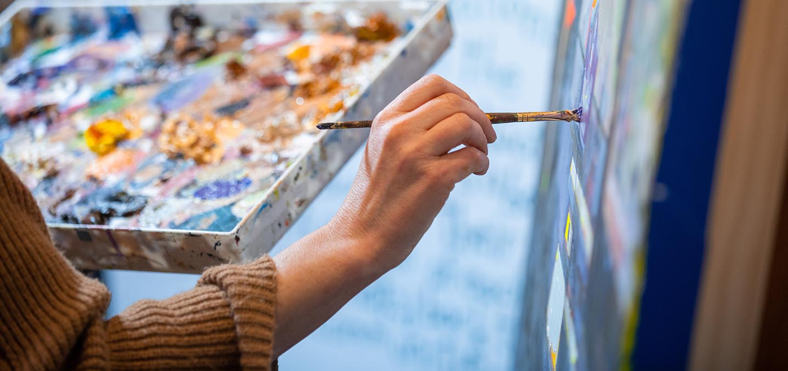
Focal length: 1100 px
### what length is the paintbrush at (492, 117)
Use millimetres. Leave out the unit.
195

